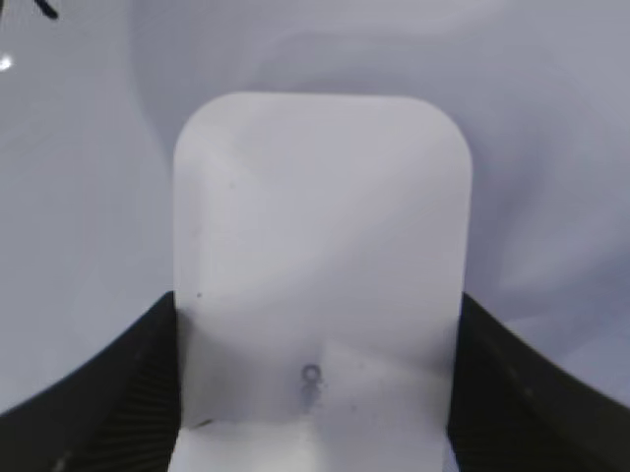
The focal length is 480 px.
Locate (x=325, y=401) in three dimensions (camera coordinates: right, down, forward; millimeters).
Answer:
(2, 40, 105)

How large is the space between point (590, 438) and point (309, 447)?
6.0 centimetres

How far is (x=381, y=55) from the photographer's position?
4.63 inches

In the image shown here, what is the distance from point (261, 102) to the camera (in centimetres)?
10.0

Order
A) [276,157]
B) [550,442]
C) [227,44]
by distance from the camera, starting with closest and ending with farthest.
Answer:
[550,442] → [276,157] → [227,44]

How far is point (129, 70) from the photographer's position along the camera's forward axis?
0.416ft

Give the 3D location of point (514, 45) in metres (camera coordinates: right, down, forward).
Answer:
(0.046, -0.040, 0.113)

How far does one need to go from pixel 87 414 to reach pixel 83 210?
3.34 inches

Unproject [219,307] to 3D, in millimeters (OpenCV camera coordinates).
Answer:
(-21, 19, 104)

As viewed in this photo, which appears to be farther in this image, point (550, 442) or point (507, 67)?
point (507, 67)

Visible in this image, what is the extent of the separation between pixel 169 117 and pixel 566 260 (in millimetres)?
111

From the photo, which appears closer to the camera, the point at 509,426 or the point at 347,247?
the point at 509,426

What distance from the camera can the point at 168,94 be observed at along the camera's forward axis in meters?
0.127

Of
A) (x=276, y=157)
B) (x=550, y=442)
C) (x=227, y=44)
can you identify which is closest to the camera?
(x=550, y=442)

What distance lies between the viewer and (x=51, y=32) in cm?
12.6

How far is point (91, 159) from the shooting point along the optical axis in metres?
0.136

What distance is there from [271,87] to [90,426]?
86 mm

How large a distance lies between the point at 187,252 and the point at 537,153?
87 millimetres

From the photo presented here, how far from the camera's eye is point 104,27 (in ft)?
0.408

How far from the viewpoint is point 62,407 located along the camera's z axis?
7.1 cm

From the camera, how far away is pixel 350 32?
0.117 meters

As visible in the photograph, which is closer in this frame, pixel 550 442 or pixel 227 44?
pixel 550 442
